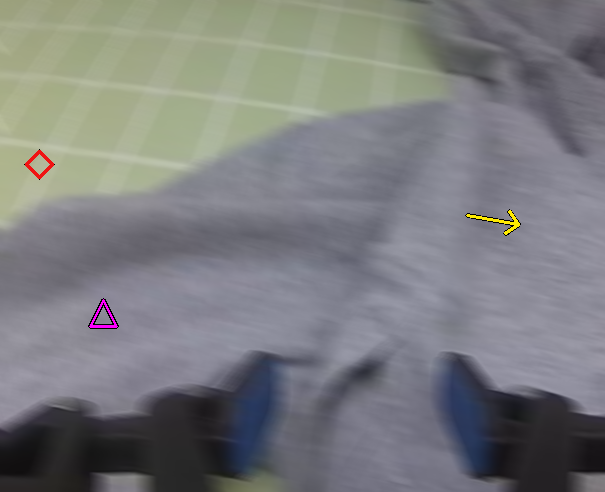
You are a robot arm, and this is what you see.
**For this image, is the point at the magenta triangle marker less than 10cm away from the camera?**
nope

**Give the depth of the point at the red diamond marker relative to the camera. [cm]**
25.4

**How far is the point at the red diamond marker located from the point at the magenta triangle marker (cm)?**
9.4

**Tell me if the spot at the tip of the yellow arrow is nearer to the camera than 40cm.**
yep

